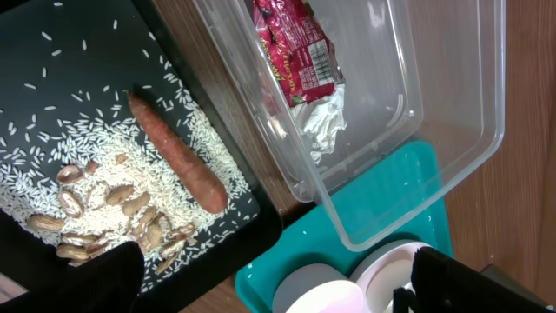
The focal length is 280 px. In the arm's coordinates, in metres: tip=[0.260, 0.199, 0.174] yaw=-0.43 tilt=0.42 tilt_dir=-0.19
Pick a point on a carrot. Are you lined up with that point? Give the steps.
Carrot: pixel (200, 179)
Going straight down, the gripper lands at: (197, 128)
Gap right in the picture ≈ -0.005 m
Gap up in the picture ≈ -0.039 m
Picture right, in the arm's axes = (cos(yaw), sin(yaw)) = (cos(-0.43), sin(-0.43)) = (0.909, -0.417)
Picture up, in the arm's axes = (-sin(yaw), cos(yaw)) = (0.417, 0.909)
Move = gap right × picture right + gap up × picture up = -0.005 × (0.909, -0.417) + (-0.039) × (0.417, 0.909) = (-0.021, -0.033) m
Target = tip + move = (0.260, 0.199) + (-0.021, -0.033) = (0.239, 0.166) m
Length of the move = √((-0.021)² + (-0.033)²) = 0.039 m
Lined up (within 0.02 m)? 0.039 ≥ 0.02, so no
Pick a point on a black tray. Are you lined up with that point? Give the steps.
Black tray: pixel (31, 265)
Going straight down, the gripper lands at: (197, 128)
Gap right in the picture ≈ -0.142 m
Gap up in the picture ≈ -0.098 m
Picture right, in the arm's axes = (cos(yaw), sin(yaw)) = (cos(-0.43), sin(-0.43)) = (0.909, -0.417)
Picture up, in the arm's axes = (-sin(yaw), cos(yaw)) = (0.417, 0.909)
Move = gap right × picture right + gap up × picture up = -0.142 × (0.909, -0.417) + (-0.098) × (0.417, 0.909) = (-0.170, -0.030) m
Target = tip + move = (0.260, 0.199) + (-0.170, -0.030) = (0.090, 0.169) m
Length of the move = √((-0.170)² + (-0.030)²) = 0.173 m
Lined up (within 0.02 m)? 0.173 ≥ 0.02, so no
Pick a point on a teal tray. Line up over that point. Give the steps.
Teal tray: pixel (309, 244)
Going straight down, the gripper lands at: (197, 128)
Gap right in the picture ≈ 0.123 m
Gap up in the picture ≈ -0.162 m
Picture right, in the arm's axes = (cos(yaw), sin(yaw)) = (cos(-0.43), sin(-0.43)) = (0.909, -0.417)
Picture up, in the arm's axes = (-sin(yaw), cos(yaw)) = (0.417, 0.909)
Move = gap right × picture right + gap up × picture up = 0.123 × (0.909, -0.417) + (-0.162) × (0.417, 0.909) = (0.044, -0.199) m
Target = tip + move = (0.260, 0.199) + (0.044, -0.199) = (0.304, 0.000) m
Length of the move = √(0.044² + (-0.199)²) = 0.204 m
Lined up already (within 0.02 m)? 0.204 ≥ 0.02, so no
